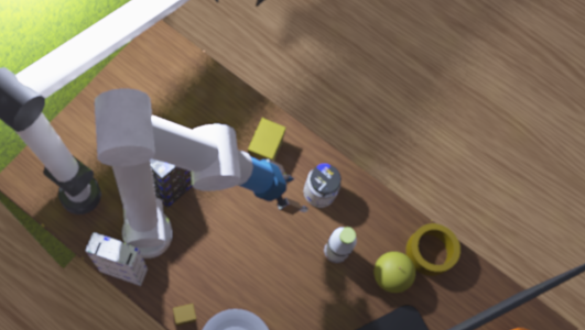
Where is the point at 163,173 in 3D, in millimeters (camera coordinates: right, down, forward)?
(-241, 16, 1355)

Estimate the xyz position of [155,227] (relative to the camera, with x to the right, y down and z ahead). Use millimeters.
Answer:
(-264, 120, 1394)

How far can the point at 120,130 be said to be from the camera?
940 millimetres

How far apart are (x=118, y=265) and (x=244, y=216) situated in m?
0.315

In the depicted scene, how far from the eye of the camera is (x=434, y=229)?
1535 mm

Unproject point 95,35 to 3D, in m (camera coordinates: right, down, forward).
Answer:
(-0.303, -0.199, 1.109)

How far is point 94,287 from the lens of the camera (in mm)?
2300

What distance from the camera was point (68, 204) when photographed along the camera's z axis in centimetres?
148.4

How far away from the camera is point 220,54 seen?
8.636 feet

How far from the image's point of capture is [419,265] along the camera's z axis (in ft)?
4.976

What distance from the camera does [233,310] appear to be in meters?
1.459

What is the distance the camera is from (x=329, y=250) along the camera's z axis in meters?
1.489

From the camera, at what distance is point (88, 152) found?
1.563 m

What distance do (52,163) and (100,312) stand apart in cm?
114.3

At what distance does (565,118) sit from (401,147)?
2.037ft
